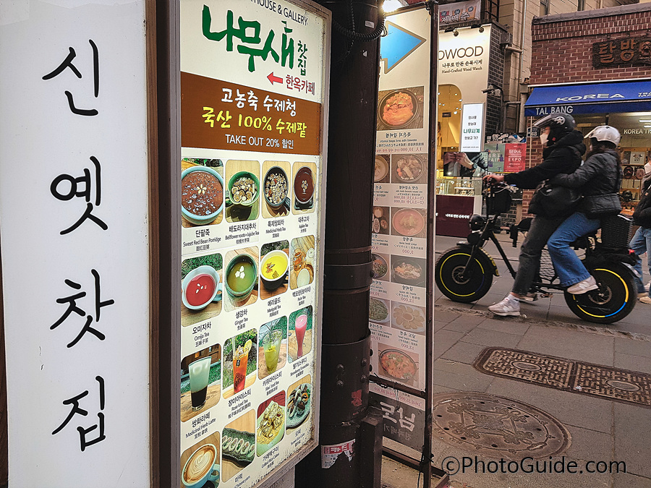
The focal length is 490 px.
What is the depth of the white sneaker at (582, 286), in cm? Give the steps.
Edges: (567, 292), (594, 278)
Physical span across the view ~ 25.2 cm
Span in the image = sqrt((594 - 567)**2 + (292 - 278)**2) = 30 px
Distance from the camera = focal length * physical span / span in the image = 490 * 25.2 / 30 = 411.6 cm
